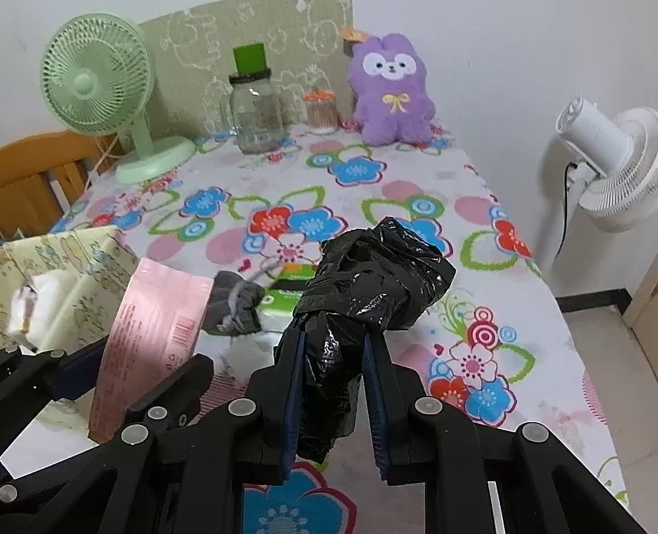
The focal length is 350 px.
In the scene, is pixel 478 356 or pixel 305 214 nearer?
pixel 478 356

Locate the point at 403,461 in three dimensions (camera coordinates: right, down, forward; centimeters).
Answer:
(1.6, 4.2, 6.7)

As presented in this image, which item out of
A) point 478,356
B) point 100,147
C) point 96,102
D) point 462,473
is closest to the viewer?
point 462,473

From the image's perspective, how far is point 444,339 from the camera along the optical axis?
26.5 centimetres

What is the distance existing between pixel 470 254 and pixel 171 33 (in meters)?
0.67

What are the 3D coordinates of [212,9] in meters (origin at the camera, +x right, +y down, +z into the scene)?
(-0.226, -0.488, 0.507)

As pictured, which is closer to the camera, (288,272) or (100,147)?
(288,272)

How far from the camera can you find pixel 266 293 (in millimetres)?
277

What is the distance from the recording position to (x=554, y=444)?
0.196 ft

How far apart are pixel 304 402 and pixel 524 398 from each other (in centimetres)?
18.9

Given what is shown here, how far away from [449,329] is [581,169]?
0.54 m

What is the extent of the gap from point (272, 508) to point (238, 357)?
0.411ft

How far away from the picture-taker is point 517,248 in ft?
1.10

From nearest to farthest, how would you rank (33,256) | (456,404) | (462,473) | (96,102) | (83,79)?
1. (462,473)
2. (456,404)
3. (33,256)
4. (83,79)
5. (96,102)

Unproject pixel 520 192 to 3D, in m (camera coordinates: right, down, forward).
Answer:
(0.471, -0.181, 0.758)

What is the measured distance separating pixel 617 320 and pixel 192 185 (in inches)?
58.67

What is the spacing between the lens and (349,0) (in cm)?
50.2

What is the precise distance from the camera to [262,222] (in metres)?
0.41

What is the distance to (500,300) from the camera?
0.29 metres

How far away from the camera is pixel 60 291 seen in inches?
9.45

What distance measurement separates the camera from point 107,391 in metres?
0.12

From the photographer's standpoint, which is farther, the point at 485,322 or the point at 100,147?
the point at 100,147

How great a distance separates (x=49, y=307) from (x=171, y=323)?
18.6 cm
